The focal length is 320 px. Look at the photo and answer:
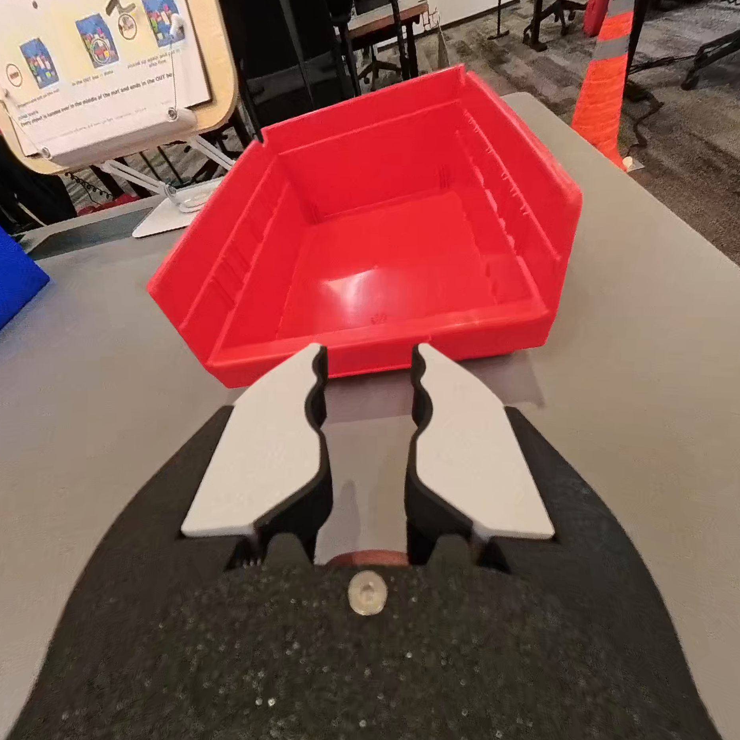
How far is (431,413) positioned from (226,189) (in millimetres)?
264

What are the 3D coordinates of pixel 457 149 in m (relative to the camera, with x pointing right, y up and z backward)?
(0.091, 0.227, -0.330)

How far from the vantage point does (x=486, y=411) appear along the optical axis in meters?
0.09

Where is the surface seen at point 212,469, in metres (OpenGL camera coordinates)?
(-0.036, -0.023, -0.074)

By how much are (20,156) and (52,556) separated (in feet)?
1.77

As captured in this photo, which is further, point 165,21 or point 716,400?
point 165,21

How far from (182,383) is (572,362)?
0.30m

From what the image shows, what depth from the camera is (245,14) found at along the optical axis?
123.9cm

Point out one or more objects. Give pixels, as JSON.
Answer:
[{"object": "red bin", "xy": [403, 358]}]

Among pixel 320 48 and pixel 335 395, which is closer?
pixel 335 395

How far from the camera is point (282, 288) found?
0.31 meters

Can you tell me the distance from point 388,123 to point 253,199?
0.17 m

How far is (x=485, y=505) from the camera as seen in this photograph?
0.07 meters

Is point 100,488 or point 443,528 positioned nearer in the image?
point 443,528

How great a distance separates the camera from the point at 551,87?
2369 millimetres

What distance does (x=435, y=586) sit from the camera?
1.96 inches

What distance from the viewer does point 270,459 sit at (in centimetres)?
7.6

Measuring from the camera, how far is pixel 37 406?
1.006 feet
